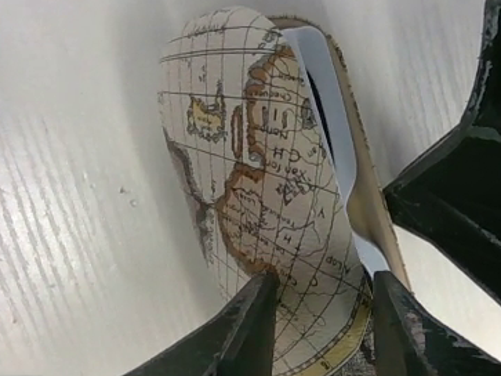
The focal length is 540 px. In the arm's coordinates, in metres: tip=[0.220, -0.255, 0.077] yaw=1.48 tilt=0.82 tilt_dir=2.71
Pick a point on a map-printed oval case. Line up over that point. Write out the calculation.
Map-printed oval case: pixel (249, 144)
Going straight down, the gripper lands at: (321, 282)
Offset right in the image ~ -0.021 m
Offset up in the image ~ 0.038 m
Image right, in the arm's axes = (cos(yaw), sin(yaw)) = (cos(1.48), sin(1.48)) = (0.091, 0.996)
Image up, in the arm's axes = (-sin(yaw), cos(yaw)) = (-0.996, 0.091)
Move = offset right * image right + offset up * image up = -0.021 * (0.091, 0.996) + 0.038 * (-0.996, 0.091) = (-0.040, -0.017) m
Goal = tip + move = (0.220, -0.255) + (-0.040, -0.017) = (0.180, -0.272) m
Distance to move = sqrt((-0.040)**2 + (-0.017)**2) = 0.043 m
Lined up to begin with (within 0.02 m)? 0.043 >= 0.02, so no
